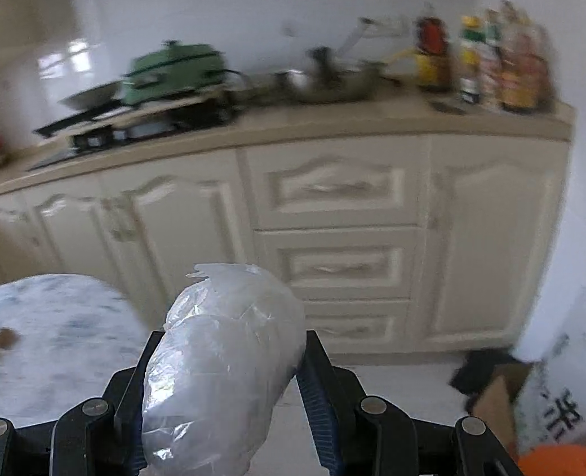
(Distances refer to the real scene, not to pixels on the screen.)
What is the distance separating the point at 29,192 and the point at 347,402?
3.948ft

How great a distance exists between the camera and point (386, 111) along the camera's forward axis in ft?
2.432

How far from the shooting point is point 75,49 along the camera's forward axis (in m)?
1.130

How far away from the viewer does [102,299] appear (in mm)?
392

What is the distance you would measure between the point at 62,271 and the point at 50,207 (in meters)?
0.276

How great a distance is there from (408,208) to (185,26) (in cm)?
100.2

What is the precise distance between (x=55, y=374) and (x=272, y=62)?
3.781 ft

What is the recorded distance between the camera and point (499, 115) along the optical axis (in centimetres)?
66.6

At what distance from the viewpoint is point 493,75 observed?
671 mm

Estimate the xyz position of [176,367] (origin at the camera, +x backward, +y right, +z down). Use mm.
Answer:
(-84, -30, 34)

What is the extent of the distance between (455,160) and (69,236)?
1.130 meters

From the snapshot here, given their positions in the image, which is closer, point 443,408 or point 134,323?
point 134,323

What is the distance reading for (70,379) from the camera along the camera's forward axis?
0.275 metres

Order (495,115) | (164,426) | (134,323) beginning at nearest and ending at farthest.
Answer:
1. (164,426)
2. (134,323)
3. (495,115)

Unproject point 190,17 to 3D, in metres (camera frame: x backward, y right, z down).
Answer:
(-1.050, -0.337, -0.816)

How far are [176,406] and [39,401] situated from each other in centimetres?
30.0

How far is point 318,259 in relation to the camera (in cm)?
88.7

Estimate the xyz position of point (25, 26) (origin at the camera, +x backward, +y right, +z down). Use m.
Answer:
(-0.994, -1.130, -0.990)

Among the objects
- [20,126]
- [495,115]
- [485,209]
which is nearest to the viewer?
[495,115]

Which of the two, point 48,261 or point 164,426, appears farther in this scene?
point 48,261

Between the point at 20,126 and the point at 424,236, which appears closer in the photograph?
the point at 424,236

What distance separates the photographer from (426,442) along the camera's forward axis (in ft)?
0.232

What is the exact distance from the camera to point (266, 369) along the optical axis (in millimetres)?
96
